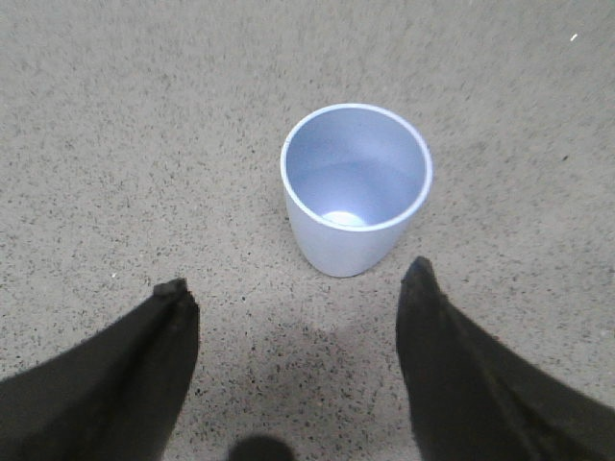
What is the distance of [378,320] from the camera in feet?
1.016

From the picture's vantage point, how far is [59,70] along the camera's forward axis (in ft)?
1.347

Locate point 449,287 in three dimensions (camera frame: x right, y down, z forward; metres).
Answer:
(0.096, 0.053, 0.321)

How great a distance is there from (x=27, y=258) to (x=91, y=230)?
45mm

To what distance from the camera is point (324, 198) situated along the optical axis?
0.333 m

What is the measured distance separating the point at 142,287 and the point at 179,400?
9.16 inches

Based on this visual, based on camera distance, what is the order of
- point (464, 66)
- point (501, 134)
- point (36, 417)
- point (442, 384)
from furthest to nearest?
point (464, 66), point (501, 134), point (442, 384), point (36, 417)

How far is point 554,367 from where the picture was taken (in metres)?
0.297

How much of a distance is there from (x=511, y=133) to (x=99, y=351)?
0.374 meters

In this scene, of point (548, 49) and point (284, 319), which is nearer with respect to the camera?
point (284, 319)

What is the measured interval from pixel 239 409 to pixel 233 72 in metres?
0.273

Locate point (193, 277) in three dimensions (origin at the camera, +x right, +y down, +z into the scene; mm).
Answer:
(-78, 46, 321)

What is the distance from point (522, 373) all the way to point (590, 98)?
401mm

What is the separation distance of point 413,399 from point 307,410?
0.195 meters

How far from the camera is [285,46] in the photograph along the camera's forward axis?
428mm

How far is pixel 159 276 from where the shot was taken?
32.1 cm

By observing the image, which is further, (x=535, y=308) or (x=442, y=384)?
(x=535, y=308)

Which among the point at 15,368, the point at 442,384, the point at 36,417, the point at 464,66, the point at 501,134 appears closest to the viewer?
the point at 36,417

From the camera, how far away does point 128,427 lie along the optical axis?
3.12 inches

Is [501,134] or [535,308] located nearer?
[535,308]

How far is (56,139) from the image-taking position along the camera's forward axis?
1.230 ft

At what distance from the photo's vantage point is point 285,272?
325mm

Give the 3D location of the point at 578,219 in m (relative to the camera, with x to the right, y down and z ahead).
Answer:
(0.196, 0.007, 0.346)
